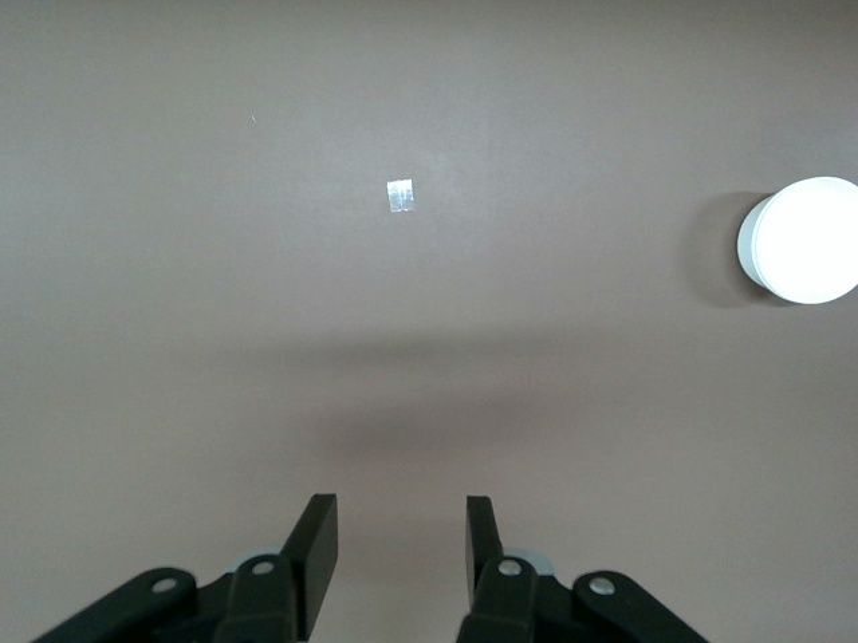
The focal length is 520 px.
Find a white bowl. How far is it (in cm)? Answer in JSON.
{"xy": [802, 241], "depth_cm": 51.0}
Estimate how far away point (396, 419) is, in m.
0.556
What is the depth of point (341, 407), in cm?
55.3
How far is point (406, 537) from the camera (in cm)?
57.6
